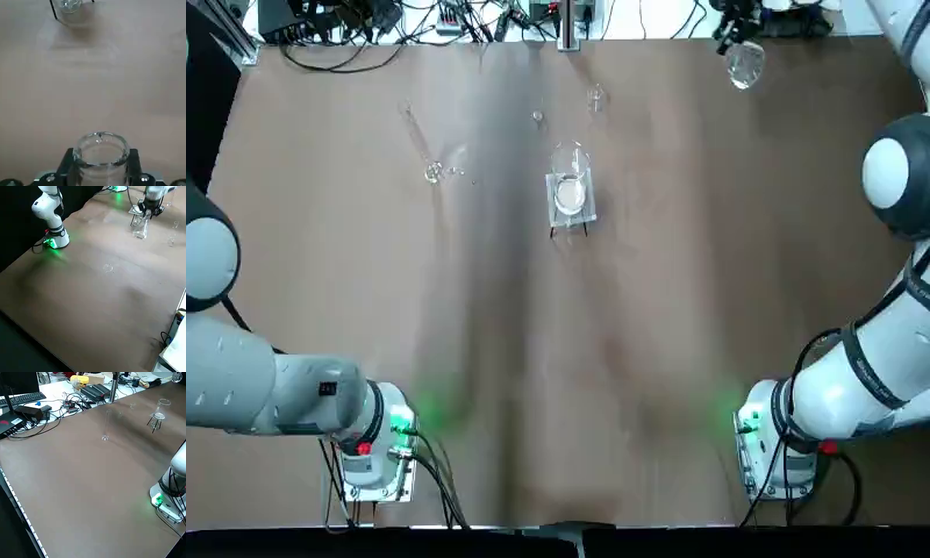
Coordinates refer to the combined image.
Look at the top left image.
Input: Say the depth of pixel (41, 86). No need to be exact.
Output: I'd say 0.56 metres.
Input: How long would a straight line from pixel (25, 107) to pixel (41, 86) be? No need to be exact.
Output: I get 0.06 metres.
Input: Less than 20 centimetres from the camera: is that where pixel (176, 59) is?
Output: No
